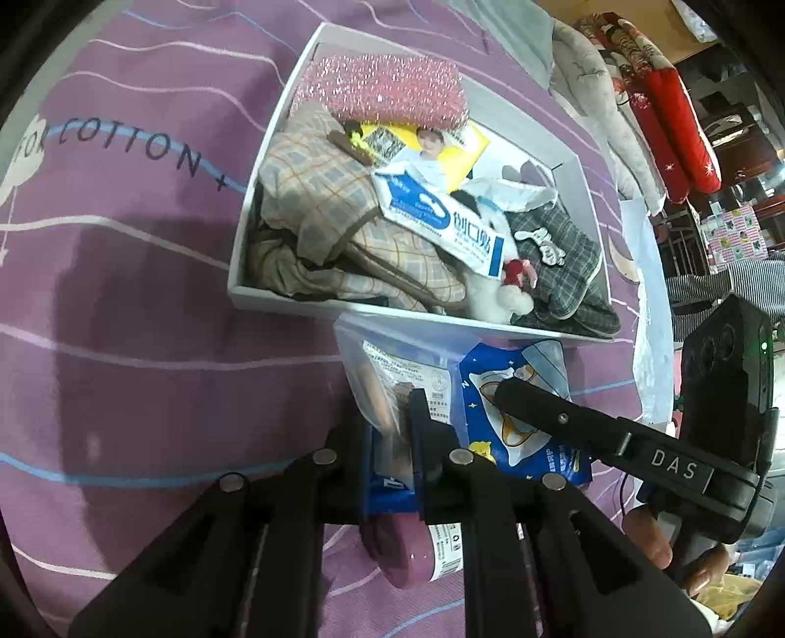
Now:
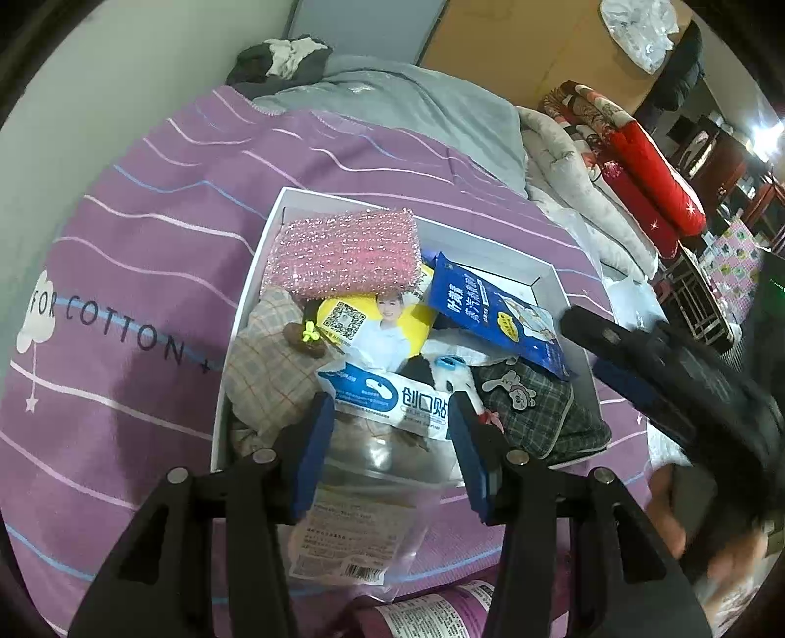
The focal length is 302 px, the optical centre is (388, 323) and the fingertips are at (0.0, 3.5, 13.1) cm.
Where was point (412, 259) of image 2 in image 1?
[459, 102]
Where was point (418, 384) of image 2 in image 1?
[468, 211]
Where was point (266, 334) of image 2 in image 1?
[311, 133]
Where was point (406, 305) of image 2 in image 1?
[447, 144]
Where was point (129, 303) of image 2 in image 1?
[139, 117]
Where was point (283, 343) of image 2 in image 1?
[328, 145]
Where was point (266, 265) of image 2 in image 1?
[297, 89]
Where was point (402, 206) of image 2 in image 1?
[444, 60]
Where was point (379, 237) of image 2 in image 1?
[427, 76]
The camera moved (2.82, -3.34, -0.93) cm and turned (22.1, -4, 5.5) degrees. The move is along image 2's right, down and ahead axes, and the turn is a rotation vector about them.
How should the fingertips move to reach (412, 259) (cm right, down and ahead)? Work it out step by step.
Match in image 1: (459, 102)
Lens distortion: too large to triangulate
Depth: about 18.6 cm
Right of the camera = (x - centre x) * depth / focal length = (412 - 388) * 18.6 / 302 = 1.5 cm
Down from the camera = (y - centre y) * depth / focal length = (259 - 323) * 18.6 / 302 = -3.9 cm
Offset = (right, down, depth) - fingertips = (1.5, -3.9, 18.6) - (0.0, 3.5, 13.1) = (1.5, -7.4, 5.5) cm
If I closed now, would that point be between the fingertips? no
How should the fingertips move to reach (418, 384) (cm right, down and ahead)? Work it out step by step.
Match in image 1: (468, 211)
Lens distortion: small
Without the rotation = (468, 211) rotated by (-22.1, 4, -5.5) degrees = (480, 324)
Disparity in x = 480 - 418 = 62 px
Pixels from centre = 480 - 388 = 92 px
Depth = (focal length * move right - pixels from centre * move ahead) / disparity = (302 * 2.82 - 92 * (-0.93)) / 62 = (851.64 - (-85.56)) / 62 = 937.2 / 62 = 15.1 cm
Right of the camera = (x - centre x) * depth / focal length = (418 - 388) * 15.1 / 302 = 1.5 cm
Down from the camera = (y - centre y) * depth / focal length = (384 - 323) * 15.1 / 302 = 3.1 cm
Offset = (right, down, depth) - fingertips = (1.5, 3.1, 15.1) - (0.0, 3.5, 13.1) = (1.5, -0.4, 2.0) cm
If I closed now, would that point be between the fingertips? no
